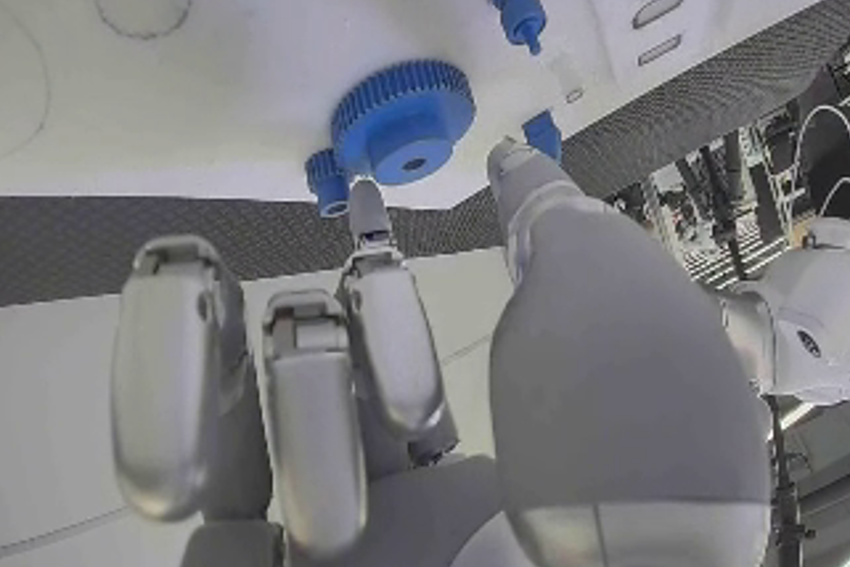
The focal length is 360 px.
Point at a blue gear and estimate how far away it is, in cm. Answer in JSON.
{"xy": [403, 120], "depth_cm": 13.1}
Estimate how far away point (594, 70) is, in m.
0.172
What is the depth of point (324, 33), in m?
0.092
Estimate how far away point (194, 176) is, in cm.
12.3
